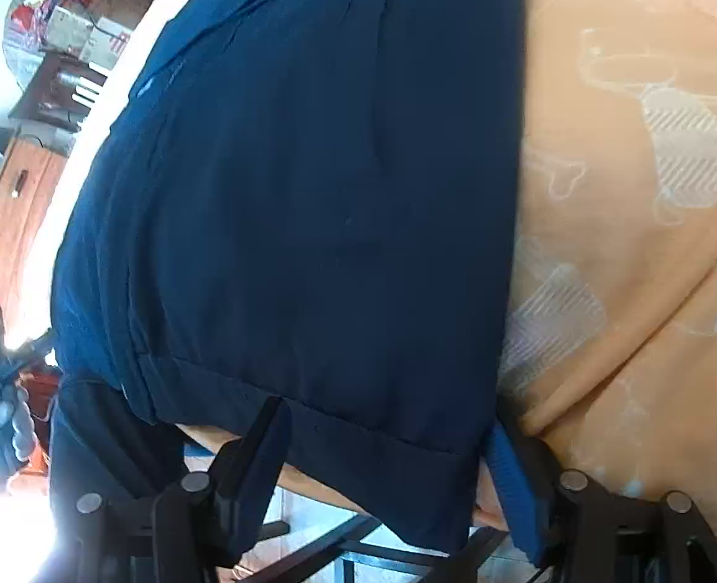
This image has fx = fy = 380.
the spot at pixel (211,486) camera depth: 81mm
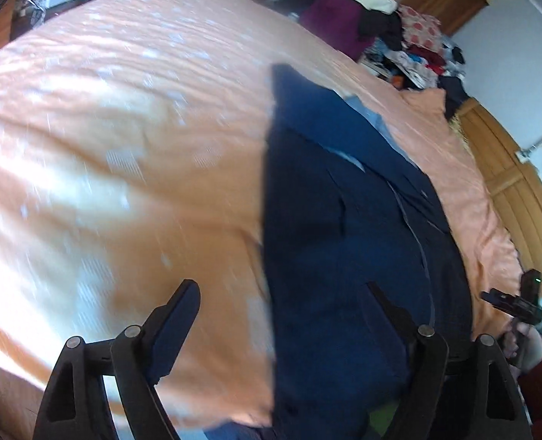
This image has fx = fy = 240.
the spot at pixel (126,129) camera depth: 164mm
